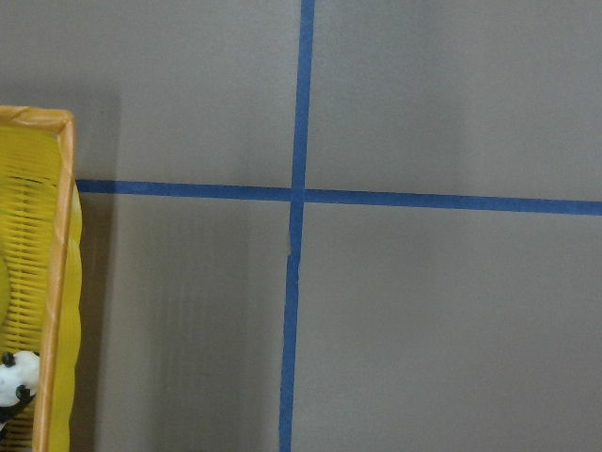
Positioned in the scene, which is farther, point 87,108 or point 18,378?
point 87,108

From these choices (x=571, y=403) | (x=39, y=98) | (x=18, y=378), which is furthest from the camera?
(x=39, y=98)

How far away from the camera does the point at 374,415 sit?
1.060 ft

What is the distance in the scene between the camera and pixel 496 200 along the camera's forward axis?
32.4 centimetres

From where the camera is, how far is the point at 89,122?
33.7 centimetres

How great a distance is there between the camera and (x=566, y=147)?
323mm

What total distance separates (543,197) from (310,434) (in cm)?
24.7

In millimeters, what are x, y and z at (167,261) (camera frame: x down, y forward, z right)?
(28, 331, -102)

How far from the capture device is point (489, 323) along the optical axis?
322 millimetres

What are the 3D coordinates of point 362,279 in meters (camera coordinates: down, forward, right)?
(0.041, 0.326, 0.045)

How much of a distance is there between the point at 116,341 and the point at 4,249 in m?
0.109

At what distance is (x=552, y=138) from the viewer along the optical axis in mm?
323

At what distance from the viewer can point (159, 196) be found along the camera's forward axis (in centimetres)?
33.3

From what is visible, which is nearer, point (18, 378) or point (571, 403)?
point (18, 378)

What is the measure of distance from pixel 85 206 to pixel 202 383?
16.2cm

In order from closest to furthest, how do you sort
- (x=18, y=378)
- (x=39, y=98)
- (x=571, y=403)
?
(x=18, y=378)
(x=571, y=403)
(x=39, y=98)

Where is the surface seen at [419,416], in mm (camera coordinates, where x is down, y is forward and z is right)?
(142, 322, 87)

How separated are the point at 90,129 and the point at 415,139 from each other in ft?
0.817

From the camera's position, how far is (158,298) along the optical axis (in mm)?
330

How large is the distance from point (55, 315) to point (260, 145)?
7.01 inches

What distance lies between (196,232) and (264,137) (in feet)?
0.291

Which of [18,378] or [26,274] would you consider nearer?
[18,378]

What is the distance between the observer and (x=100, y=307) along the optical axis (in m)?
0.331
